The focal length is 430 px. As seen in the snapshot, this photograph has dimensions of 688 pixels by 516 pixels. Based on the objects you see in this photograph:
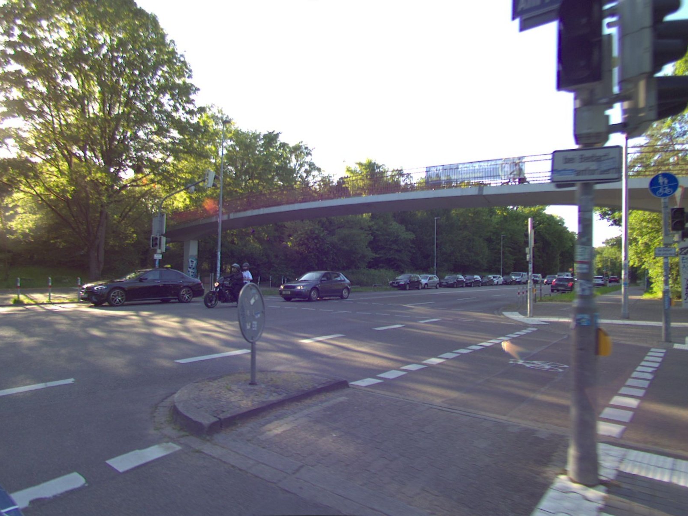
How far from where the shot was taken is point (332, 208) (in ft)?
92.0

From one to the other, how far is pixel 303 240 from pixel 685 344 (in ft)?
95.0

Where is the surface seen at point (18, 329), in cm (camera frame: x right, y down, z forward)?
(-686, 146, 860)

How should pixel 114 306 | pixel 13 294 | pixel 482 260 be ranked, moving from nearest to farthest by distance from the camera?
pixel 114 306
pixel 13 294
pixel 482 260

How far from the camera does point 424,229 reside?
65484 millimetres

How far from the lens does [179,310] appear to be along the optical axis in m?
13.2

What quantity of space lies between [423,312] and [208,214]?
933 inches

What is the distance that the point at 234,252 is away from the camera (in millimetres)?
38807

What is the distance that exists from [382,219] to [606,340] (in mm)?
45807

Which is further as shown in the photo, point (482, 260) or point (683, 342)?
point (482, 260)

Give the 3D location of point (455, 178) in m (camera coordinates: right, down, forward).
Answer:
(5.66, -3.97, 22.39)

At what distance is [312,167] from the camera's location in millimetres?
70744

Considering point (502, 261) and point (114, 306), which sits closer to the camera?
point (114, 306)

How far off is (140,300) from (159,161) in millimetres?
11248

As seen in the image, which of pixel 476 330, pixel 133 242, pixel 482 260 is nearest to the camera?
pixel 476 330

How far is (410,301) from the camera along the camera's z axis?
20174 millimetres

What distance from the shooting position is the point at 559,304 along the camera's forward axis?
62.4ft

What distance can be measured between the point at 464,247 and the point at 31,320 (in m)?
63.2

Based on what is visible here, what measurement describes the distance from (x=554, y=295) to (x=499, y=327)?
1493 centimetres

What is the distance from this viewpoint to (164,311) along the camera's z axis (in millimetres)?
12655

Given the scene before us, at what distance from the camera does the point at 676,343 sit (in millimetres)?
10234

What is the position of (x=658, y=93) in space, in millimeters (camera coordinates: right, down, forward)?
(1927, -980, 2767)

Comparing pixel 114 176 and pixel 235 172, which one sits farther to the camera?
pixel 235 172
